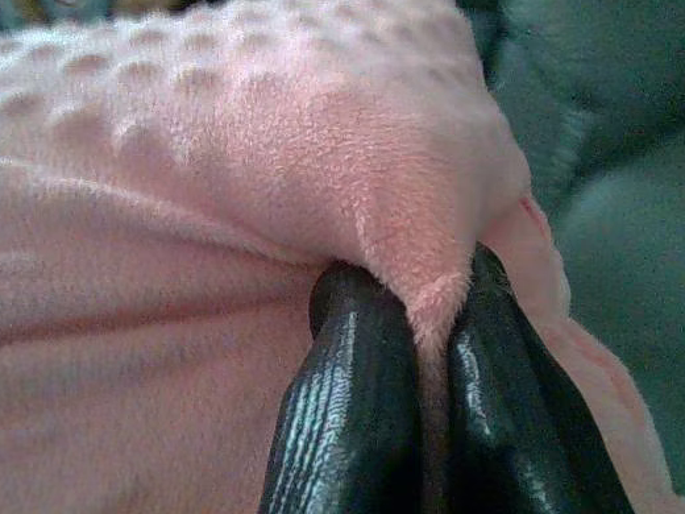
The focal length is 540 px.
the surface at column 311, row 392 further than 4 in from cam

no

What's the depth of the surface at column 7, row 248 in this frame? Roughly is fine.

I'd estimate 9 cm.

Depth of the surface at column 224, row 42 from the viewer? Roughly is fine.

Depth: 12 cm.

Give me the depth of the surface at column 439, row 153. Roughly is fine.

I'd say 8 cm.

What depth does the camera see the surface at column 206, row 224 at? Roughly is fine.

Approximately 10 cm.

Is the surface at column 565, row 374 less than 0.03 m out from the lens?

no

